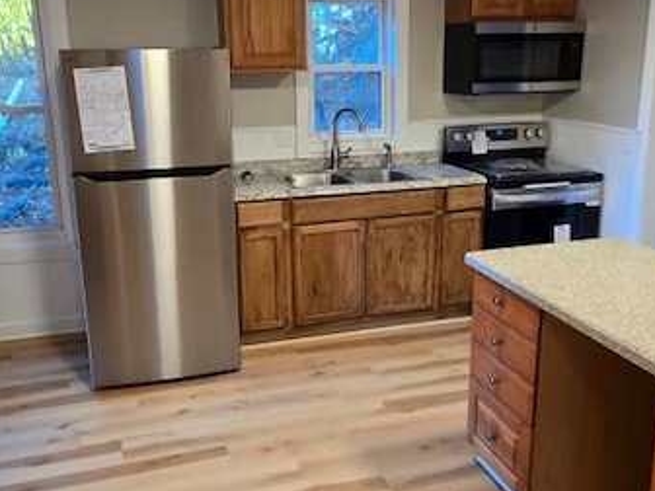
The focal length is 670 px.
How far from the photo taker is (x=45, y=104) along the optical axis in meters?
3.68

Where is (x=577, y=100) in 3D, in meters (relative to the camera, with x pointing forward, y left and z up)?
(4.39, -1.64, 0.95)

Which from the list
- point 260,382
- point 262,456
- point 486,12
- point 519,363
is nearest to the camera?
point 519,363

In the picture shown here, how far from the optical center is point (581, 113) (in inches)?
172

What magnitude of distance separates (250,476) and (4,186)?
7.51 ft

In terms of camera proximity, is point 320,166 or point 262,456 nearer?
point 262,456

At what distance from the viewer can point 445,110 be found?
447cm

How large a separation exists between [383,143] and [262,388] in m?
1.87

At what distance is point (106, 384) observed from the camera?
132 inches

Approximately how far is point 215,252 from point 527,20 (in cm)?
245

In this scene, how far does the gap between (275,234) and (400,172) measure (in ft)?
3.35

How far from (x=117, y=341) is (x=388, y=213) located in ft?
5.44

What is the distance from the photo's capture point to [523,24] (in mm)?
4093

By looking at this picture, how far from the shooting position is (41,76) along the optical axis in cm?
367

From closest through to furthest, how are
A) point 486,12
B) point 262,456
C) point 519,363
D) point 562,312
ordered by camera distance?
point 562,312 → point 519,363 → point 262,456 → point 486,12

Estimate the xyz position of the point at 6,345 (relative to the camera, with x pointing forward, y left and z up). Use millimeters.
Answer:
(3842, 1870, -584)

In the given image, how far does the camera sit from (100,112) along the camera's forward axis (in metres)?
2.98

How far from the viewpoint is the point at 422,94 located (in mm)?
4399

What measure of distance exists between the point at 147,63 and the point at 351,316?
1873mm

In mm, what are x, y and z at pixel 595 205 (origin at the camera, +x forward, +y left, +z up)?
(4258, -1693, 256)

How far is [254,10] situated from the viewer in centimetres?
362

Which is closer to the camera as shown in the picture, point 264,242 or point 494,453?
point 494,453

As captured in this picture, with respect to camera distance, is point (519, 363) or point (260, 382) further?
point (260, 382)
